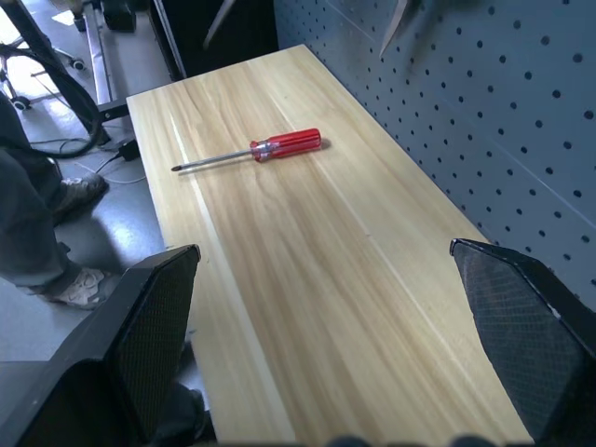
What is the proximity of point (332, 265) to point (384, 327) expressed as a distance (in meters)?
0.07

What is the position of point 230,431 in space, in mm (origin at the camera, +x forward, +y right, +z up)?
(270, -46, -155)

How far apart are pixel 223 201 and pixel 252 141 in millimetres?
103

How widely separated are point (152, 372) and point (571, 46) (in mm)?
273

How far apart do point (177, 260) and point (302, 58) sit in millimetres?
556

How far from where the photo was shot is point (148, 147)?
475mm

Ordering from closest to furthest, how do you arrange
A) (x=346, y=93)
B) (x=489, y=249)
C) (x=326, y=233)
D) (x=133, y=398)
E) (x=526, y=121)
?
(x=133, y=398), (x=489, y=249), (x=526, y=121), (x=326, y=233), (x=346, y=93)

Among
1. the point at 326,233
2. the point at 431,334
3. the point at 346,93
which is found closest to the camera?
the point at 431,334

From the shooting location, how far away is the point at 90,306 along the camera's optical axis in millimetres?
1002

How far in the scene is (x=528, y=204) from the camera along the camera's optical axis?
0.939 ft

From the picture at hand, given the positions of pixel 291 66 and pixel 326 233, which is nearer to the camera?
pixel 326 233

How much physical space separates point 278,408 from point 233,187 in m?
0.24

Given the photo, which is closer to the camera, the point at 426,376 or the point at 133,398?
the point at 133,398

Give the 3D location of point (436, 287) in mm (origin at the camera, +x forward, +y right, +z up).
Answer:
(324, 127, -57)

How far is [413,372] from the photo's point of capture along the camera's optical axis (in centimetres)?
28.4

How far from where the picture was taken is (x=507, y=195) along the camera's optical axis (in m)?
0.30

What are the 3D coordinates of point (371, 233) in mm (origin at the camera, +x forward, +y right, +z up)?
(365, 77, -10)

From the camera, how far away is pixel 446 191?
38.2 centimetres

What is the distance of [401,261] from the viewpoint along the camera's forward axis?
343mm

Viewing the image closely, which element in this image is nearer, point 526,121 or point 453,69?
point 526,121

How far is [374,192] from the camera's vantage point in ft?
1.30

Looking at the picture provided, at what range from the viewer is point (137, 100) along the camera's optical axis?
1.782 ft

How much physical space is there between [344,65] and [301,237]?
0.27 metres
